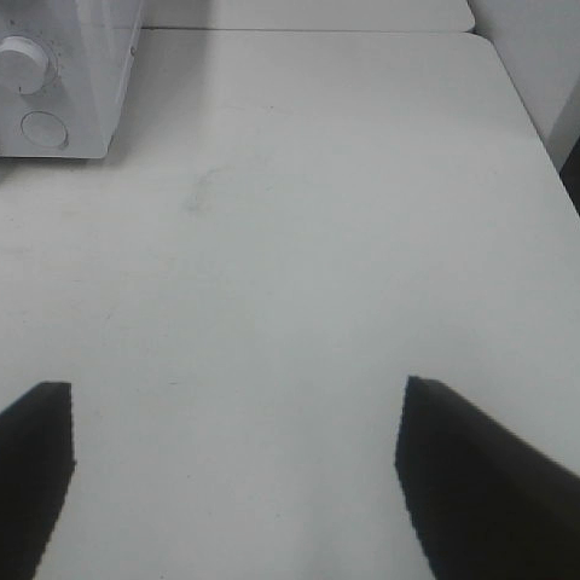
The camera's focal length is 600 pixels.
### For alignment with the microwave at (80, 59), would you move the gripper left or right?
Left.

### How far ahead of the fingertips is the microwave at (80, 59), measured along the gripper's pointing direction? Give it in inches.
Roughly 14.5 in.

